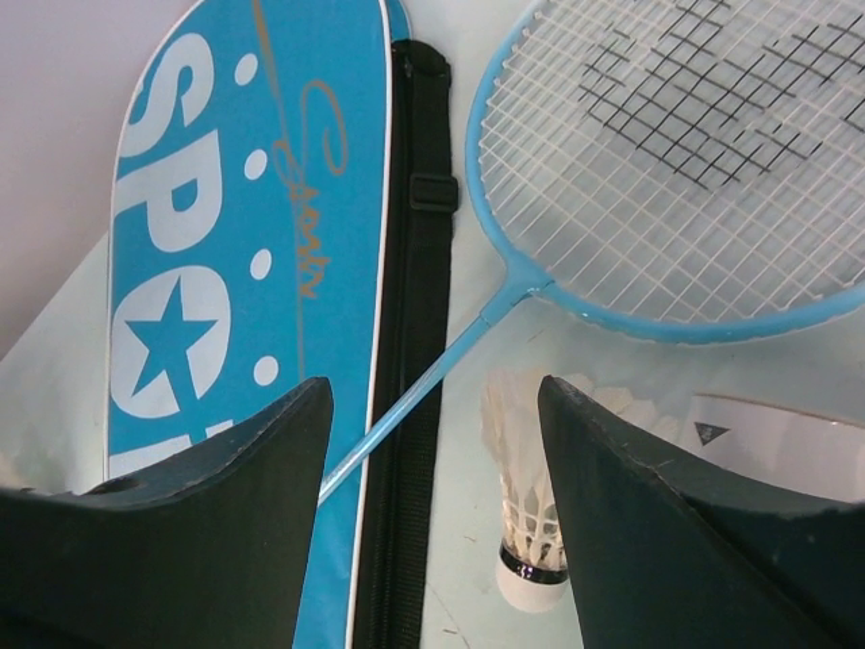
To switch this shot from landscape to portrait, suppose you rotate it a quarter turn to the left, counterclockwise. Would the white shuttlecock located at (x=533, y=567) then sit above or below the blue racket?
below
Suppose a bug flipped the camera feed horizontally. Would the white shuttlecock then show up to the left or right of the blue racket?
right
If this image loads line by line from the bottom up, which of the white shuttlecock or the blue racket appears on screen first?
the white shuttlecock
